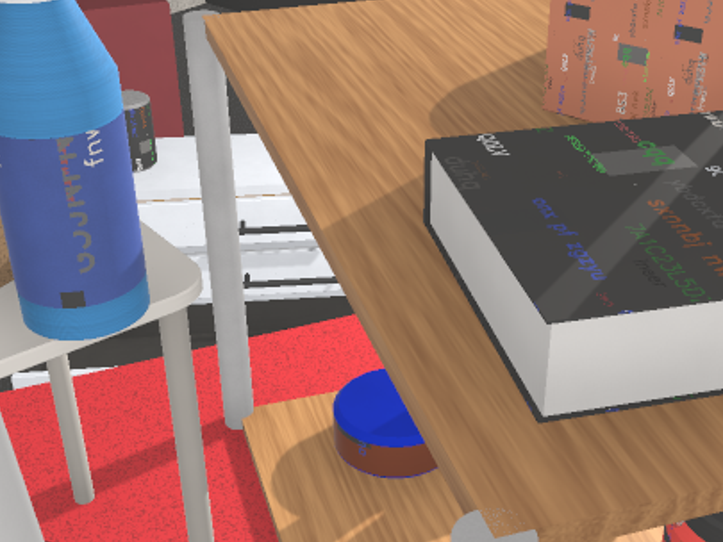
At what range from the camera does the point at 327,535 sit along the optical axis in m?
0.661

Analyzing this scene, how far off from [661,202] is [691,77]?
0.127 m

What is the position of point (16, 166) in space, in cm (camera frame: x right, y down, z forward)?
(-12.2, -3.7, 38.6)

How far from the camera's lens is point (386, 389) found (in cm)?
73.1

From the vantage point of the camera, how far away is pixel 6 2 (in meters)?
0.367

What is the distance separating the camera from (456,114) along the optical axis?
1.620ft

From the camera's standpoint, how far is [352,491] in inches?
27.37

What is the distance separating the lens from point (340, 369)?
0.829 m

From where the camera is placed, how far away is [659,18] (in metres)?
0.443

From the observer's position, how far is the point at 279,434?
74.7 cm

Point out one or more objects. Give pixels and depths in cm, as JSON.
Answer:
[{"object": "can", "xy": [379, 430], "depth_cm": 69.3}, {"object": "bottle", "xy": [58, 150], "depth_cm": 38.3}, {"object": "book", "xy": [704, 250], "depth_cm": 31.3}]

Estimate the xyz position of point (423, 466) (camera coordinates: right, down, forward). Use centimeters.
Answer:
(4.1, 12.8, 69.9)

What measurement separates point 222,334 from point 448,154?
15.13 inches
